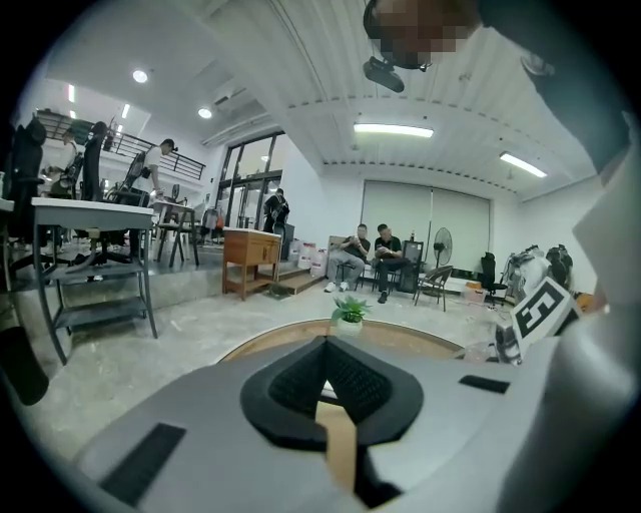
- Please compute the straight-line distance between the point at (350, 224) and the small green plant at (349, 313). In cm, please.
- About 341.4 cm, straight-line.
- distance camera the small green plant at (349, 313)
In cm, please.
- The depth is 36.9 cm.
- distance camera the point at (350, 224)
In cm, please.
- Roughly 359.4 cm from the viewpoint.
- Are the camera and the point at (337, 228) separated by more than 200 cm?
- Yes
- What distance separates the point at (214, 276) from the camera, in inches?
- The point at (214, 276) sits about 57.2 in away.
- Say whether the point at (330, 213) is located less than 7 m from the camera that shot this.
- Yes
